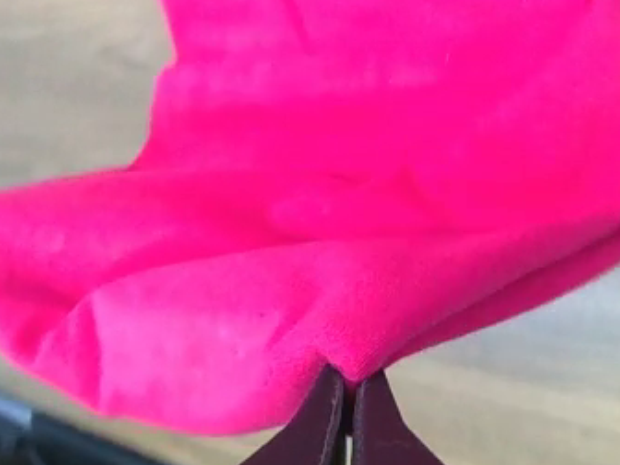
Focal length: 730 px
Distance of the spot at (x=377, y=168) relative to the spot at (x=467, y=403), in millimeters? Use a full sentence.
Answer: Measured in 3D, the distance from the spot at (x=467, y=403) to the spot at (x=377, y=168) is 110 mm.
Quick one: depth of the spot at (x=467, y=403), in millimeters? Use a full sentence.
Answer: Measured from the camera, the spot at (x=467, y=403) is 310 mm away.
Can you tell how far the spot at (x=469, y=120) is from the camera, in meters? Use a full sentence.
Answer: The camera is separated from the spot at (x=469, y=120) by 0.273 m.
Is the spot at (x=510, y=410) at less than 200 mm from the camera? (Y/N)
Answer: N
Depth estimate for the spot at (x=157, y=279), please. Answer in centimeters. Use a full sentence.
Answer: The distance between the lens and the spot at (x=157, y=279) is 19.8 cm.
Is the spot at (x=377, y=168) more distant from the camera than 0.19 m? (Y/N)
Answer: Y
